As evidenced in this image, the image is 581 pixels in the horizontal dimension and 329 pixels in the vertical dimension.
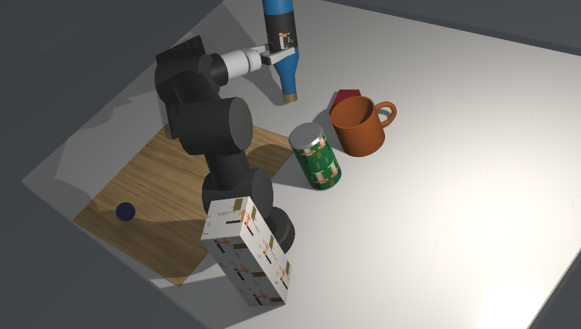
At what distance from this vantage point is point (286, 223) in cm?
117.7

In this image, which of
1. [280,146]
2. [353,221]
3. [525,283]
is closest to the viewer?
[525,283]

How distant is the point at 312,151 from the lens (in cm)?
117.1

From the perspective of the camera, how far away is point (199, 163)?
1.422 metres

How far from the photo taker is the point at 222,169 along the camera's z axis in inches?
41.91

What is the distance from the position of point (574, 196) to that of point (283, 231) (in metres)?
0.482

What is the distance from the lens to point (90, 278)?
87.88 inches

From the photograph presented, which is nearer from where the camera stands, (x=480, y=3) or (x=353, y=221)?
(x=353, y=221)

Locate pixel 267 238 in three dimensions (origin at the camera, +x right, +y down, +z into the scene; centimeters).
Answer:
(-3.7, 11.9, 106.6)

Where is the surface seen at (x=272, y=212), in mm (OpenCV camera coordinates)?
(-33, 87, 1207)

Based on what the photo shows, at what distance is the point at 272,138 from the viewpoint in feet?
4.575

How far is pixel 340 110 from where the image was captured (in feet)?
4.219

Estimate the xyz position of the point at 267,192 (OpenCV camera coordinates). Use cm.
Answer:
(-3.9, 4.7, 112.1)

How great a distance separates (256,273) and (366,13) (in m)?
0.796

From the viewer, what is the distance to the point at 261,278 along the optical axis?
1.052 m

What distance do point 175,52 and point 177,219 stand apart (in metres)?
0.574

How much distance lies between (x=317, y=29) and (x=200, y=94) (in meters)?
0.590

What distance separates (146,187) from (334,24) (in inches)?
23.38

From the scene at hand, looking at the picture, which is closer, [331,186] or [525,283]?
[525,283]

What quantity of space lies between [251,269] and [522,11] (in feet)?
5.814

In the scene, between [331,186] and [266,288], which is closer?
[266,288]

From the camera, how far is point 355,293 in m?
1.071

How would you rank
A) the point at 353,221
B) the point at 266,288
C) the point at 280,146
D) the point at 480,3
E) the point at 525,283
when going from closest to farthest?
the point at 525,283 < the point at 266,288 < the point at 353,221 < the point at 280,146 < the point at 480,3
